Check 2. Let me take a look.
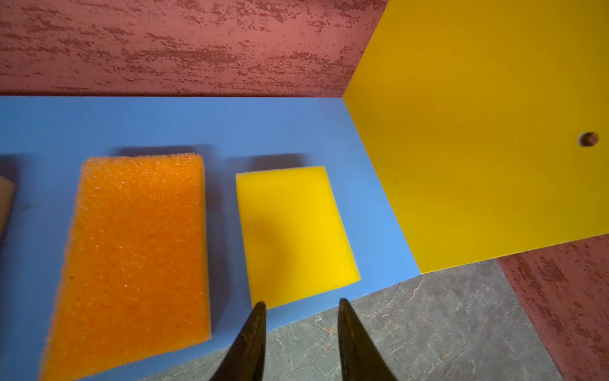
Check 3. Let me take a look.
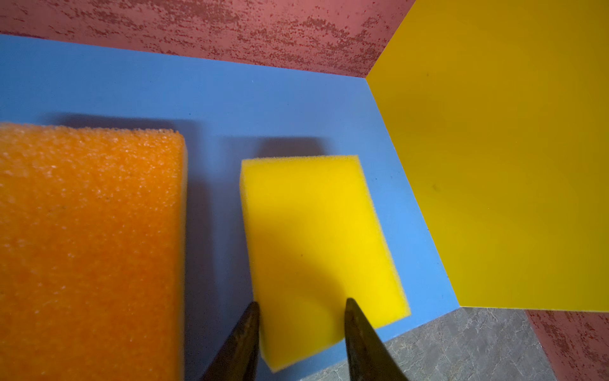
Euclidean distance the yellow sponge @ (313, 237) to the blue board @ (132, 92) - 14 centimeters
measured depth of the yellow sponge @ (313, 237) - 10 centimeters
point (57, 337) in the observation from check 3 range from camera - 7 centimeters
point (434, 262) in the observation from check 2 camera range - 17 centimeters
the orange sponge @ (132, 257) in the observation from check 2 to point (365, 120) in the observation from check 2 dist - 22 centimeters
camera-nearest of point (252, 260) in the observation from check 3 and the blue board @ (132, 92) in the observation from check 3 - Point (252, 260) in the observation from check 3
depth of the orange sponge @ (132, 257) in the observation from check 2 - 12 centimeters
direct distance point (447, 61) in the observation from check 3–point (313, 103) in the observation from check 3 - 10 centimeters
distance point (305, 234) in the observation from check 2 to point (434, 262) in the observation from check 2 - 11 centimeters
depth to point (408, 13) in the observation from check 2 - 17 centimeters
